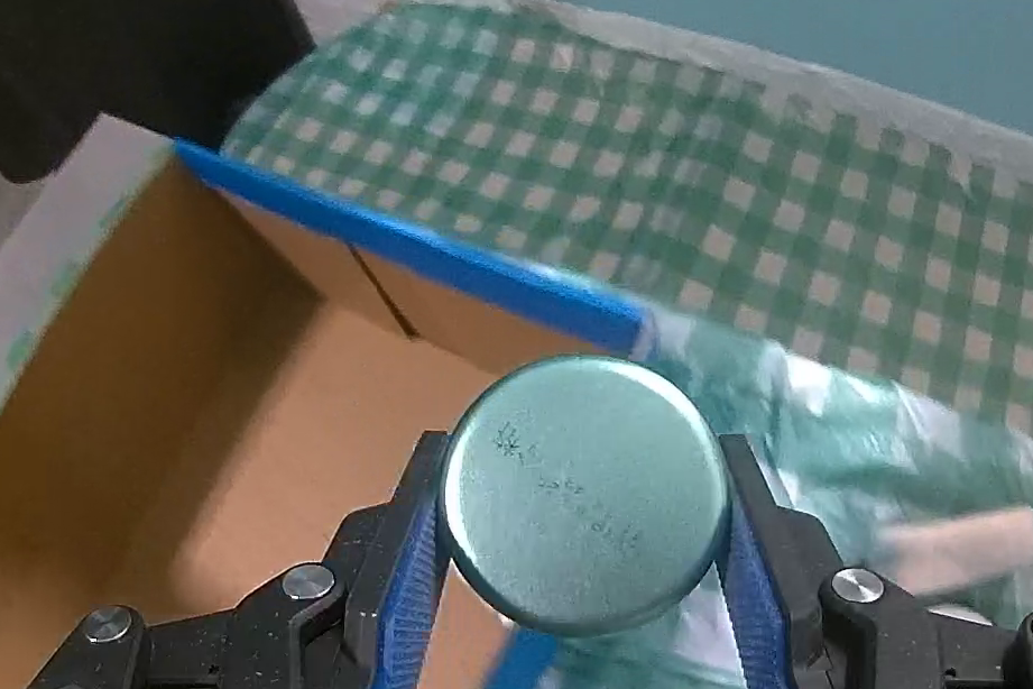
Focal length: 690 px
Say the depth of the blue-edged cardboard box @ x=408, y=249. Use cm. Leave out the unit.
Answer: 22.7
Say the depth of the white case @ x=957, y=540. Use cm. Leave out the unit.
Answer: 21.7
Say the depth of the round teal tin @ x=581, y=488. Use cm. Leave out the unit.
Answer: 10.4
